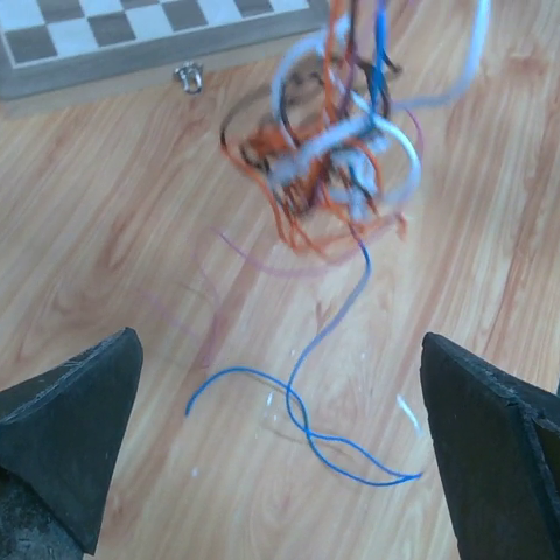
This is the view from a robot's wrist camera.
does the gripper need to shift right to line up with the chessboard at (56, 43)
Write 1 for yes and 0 for no.
0
If the end effector travels 50 cm straight along where it's pointed, does it stop short of the chessboard at (56, 43)? Write 1 for yes and 0 for no.
0
If the end effector travels 50 cm straight along where it's pointed, does it stop short of the metal clasp at (189, 70)? Write 1 for yes and 0 for no.
0
Quick one: lateral offset from the jaws to the metal clasp at (189, 70) (centimeters)?
left by 7.7
